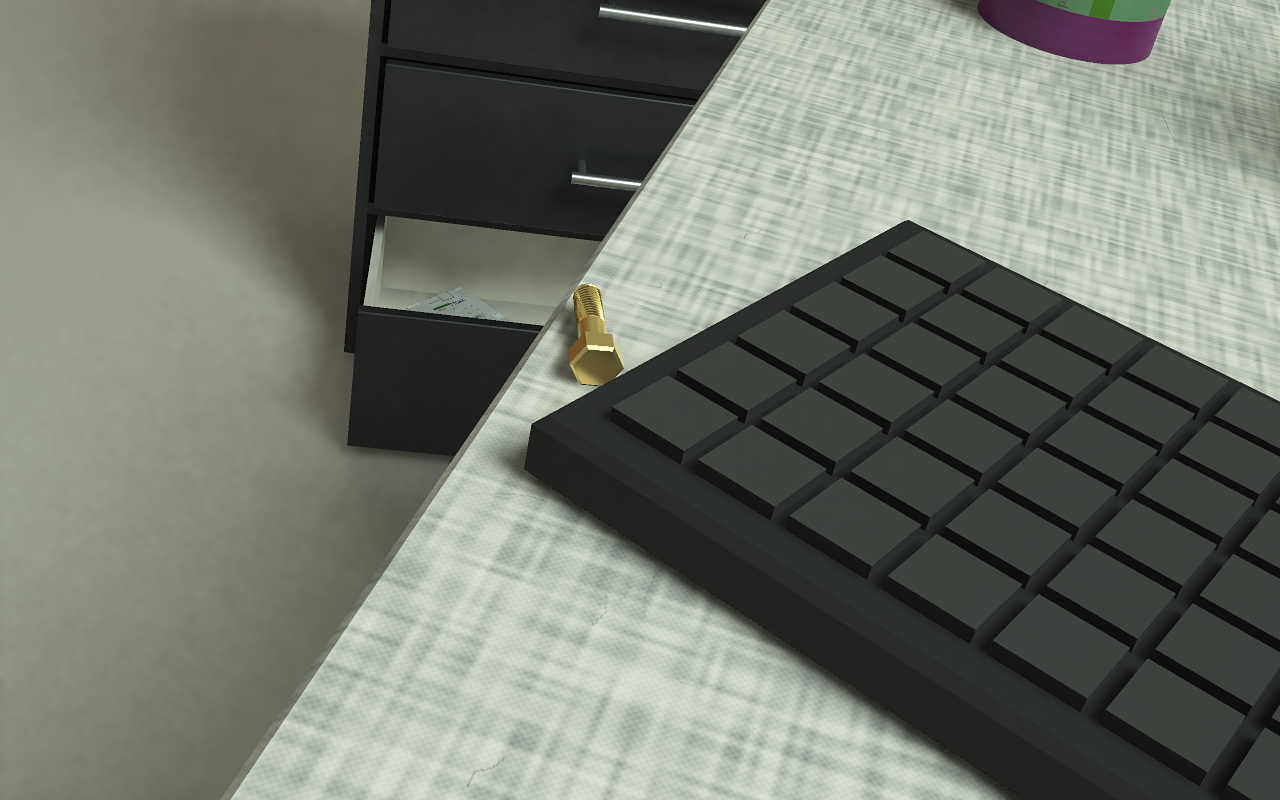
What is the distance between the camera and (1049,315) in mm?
328

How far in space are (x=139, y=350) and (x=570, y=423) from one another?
1286 millimetres

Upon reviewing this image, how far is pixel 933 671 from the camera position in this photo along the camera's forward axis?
9.12 inches

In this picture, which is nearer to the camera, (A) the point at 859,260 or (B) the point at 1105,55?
(A) the point at 859,260

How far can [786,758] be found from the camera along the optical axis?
0.229 m

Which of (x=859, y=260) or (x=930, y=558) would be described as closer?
(x=930, y=558)

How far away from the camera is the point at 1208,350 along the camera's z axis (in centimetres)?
35.8

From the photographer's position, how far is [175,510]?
128.8 cm

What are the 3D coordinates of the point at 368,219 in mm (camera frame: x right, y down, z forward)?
(-262, -174, 1486)

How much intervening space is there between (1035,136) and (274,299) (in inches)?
48.46

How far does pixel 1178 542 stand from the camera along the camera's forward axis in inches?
10.36

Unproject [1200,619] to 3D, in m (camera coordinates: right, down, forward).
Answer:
(0.090, 0.035, 0.247)

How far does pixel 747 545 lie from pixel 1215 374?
12.4 centimetres

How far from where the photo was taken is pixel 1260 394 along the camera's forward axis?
317mm

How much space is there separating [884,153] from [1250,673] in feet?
0.701

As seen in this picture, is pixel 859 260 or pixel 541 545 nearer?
pixel 541 545

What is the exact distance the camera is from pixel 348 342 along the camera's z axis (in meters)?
1.515

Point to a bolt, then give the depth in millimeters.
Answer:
[593,342], 297 millimeters
